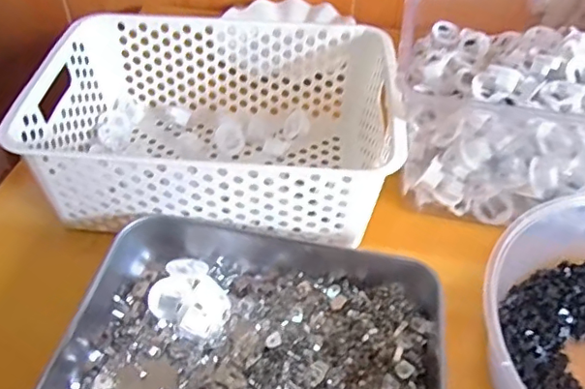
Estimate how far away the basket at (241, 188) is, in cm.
49.8
